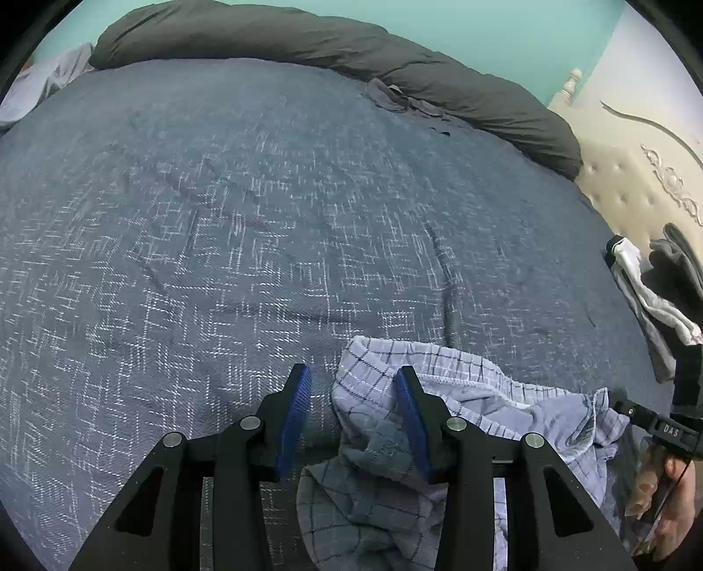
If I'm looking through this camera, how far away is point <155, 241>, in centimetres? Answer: The camera is 13.1 centimetres from point <155, 241>.
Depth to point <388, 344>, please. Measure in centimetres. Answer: Its depth is about 14.6 centimetres.
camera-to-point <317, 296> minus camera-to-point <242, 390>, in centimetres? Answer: Point <317, 296> is 3.8 centimetres farther back.
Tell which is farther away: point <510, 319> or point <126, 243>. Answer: Point <510, 319> is further away.
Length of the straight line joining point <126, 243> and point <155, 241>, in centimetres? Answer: Estimated: 2.2 centimetres.
